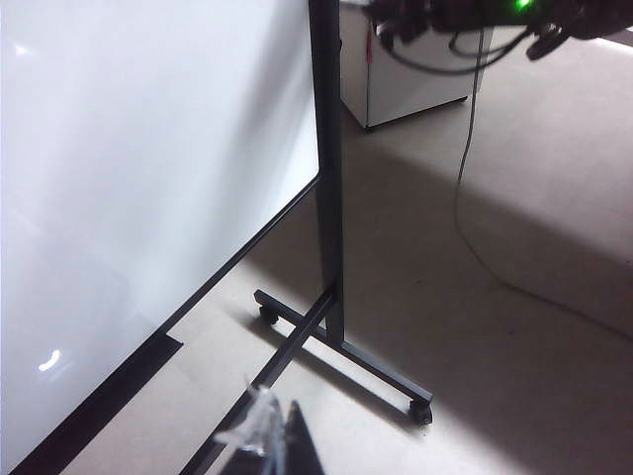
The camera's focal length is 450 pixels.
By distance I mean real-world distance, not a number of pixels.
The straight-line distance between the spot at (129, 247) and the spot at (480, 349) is 1.018 meters.
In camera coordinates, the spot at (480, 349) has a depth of 1.194 meters.
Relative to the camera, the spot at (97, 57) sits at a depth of 0.318 meters.
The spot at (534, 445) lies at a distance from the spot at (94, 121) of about 1.111 meters.
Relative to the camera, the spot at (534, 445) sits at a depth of 1.037 meters.
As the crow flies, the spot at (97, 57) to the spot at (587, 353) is 1.273 meters.
